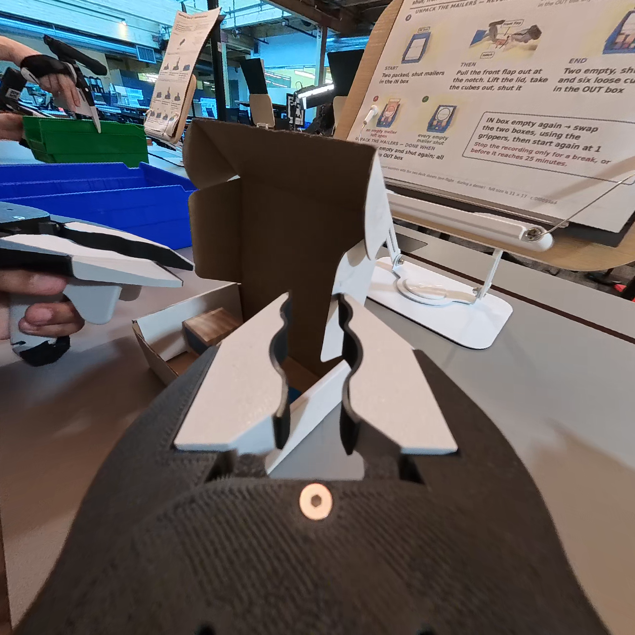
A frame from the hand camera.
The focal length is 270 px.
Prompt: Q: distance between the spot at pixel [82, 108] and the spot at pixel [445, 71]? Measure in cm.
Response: about 93.9cm

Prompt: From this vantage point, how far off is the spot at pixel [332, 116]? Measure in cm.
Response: about 239.1cm

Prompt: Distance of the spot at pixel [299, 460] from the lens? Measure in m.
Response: about 0.194m

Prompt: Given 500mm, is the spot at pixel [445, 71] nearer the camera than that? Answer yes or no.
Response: yes

